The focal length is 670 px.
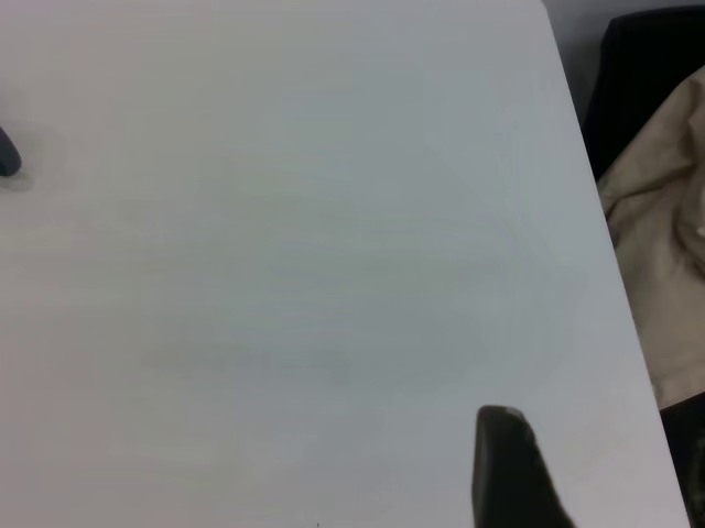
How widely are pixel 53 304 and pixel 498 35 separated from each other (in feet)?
1.642

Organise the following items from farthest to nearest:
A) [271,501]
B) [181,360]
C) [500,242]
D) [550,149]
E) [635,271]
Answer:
[635,271] → [550,149] → [500,242] → [181,360] → [271,501]

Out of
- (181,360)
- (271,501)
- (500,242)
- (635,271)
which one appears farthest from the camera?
(635,271)

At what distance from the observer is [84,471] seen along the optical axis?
0.452 metres

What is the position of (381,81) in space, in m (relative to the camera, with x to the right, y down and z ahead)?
(0.034, -0.183, 0.653)

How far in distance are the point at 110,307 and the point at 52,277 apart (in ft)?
0.175

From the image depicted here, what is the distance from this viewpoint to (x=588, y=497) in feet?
1.535

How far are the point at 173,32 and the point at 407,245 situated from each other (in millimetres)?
324

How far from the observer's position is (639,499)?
470mm

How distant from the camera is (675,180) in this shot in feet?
2.440

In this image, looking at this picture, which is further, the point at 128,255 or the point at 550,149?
the point at 550,149

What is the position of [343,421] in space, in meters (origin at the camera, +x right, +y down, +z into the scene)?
(-0.002, 0.110, 0.481)

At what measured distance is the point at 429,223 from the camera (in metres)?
0.574

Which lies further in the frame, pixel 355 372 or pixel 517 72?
pixel 517 72

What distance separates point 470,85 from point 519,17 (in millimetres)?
120

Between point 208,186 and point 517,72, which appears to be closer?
point 208,186

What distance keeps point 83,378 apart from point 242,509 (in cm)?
15.0

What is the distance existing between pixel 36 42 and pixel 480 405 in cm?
52.5

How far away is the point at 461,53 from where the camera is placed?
68.1 centimetres

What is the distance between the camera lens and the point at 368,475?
464mm

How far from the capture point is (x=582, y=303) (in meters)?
0.546

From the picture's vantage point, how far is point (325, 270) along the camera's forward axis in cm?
54.3

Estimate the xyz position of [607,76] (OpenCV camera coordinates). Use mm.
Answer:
(300, -223, 777)
